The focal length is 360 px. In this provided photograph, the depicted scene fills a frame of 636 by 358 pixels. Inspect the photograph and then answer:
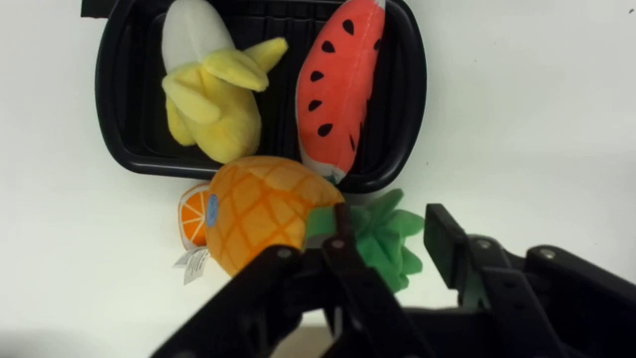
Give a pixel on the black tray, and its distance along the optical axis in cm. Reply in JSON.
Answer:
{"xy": [111, 99], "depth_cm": 29.0}

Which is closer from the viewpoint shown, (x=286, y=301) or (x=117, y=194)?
(x=286, y=301)

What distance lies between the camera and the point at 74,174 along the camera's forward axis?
321 mm

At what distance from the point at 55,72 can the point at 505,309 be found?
38.5cm

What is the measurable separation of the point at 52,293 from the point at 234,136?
22.8cm

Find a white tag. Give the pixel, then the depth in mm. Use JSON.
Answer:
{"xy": [193, 262], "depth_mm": 291}

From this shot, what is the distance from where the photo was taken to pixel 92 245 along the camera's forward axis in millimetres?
320

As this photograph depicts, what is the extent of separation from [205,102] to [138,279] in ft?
0.572

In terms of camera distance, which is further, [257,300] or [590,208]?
[590,208]

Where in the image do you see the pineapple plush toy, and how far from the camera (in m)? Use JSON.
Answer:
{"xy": [264, 199], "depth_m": 0.189}

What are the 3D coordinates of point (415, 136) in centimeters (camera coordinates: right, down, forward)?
(7.1, -3.2, 27.2)

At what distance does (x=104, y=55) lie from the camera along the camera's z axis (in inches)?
11.29

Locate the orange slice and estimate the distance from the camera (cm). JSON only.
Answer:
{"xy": [193, 214], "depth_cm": 27.1}

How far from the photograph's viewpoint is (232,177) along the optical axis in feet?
0.688

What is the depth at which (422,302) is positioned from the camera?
29.8cm

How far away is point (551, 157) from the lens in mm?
291

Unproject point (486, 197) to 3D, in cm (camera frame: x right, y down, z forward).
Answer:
(13.4, 1.4, 29.5)

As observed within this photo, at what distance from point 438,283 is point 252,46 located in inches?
9.81

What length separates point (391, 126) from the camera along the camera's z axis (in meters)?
0.285

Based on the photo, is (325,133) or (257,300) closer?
(257,300)

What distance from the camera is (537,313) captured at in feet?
0.283
